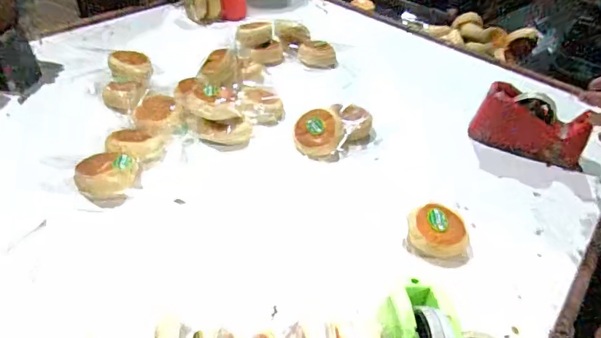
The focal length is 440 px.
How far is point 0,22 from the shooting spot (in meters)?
0.82

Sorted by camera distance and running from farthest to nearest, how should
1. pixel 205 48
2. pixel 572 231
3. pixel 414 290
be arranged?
pixel 205 48, pixel 572 231, pixel 414 290

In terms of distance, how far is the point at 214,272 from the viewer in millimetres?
618

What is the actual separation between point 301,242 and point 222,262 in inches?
4.86

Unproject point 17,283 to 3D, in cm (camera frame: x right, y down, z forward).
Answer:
(-35.3, 14.2, 55.0)

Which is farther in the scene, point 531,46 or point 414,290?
point 531,46

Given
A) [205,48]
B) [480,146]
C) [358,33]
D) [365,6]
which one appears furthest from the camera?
[365,6]

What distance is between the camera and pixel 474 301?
2.005 ft

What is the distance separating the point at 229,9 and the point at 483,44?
0.77m

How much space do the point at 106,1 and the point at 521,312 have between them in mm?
1248

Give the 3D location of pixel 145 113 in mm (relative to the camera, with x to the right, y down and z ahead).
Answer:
(-289, -104, 822)

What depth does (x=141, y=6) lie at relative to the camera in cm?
126.9

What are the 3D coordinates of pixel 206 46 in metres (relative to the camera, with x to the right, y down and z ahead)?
(-0.233, -0.301, 1.087)

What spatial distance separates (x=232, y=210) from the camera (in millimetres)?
697

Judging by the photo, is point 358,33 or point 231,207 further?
point 358,33

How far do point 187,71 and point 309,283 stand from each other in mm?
576

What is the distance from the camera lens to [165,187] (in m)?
0.71

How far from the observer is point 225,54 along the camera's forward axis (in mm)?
906

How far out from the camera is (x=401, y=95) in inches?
37.79

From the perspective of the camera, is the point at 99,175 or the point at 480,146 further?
the point at 480,146

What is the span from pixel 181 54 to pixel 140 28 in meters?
0.19

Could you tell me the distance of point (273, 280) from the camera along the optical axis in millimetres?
623

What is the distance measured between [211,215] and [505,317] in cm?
44.2
